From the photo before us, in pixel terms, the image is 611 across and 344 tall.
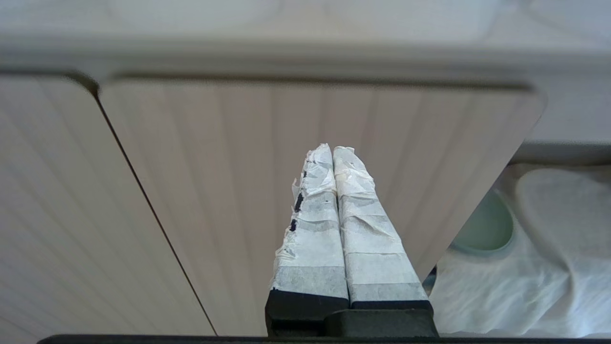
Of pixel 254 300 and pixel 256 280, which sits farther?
pixel 254 300

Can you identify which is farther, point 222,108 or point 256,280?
point 256,280

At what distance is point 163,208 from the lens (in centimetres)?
37.6

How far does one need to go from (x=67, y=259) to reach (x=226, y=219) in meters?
0.283

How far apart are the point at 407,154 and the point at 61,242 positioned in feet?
1.565

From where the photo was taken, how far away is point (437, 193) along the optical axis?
37.0 cm

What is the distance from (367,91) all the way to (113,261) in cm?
45.6

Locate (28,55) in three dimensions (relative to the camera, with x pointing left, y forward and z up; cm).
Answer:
(21.5, 24.2, 9.2)

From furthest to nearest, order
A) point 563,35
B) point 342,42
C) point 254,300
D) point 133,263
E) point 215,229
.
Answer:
point 254,300, point 133,263, point 215,229, point 563,35, point 342,42

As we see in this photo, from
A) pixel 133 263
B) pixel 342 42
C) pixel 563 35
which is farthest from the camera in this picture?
pixel 133 263

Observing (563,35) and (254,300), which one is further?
(254,300)

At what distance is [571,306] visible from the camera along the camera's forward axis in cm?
66.8

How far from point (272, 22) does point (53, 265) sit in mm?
513

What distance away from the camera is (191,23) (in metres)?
0.248

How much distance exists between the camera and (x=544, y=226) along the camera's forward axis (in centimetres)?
67.4

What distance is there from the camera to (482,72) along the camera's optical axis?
0.871 feet

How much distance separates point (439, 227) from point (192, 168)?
0.327 m

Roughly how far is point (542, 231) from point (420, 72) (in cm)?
60.9

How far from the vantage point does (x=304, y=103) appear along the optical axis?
271 millimetres

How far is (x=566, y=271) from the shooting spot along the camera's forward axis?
2.036 feet

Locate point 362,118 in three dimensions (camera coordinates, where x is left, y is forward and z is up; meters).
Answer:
(-0.051, 0.284, 0.051)

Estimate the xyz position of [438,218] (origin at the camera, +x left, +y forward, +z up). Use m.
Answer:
(-0.174, 0.408, -0.057)

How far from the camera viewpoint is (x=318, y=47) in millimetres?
241
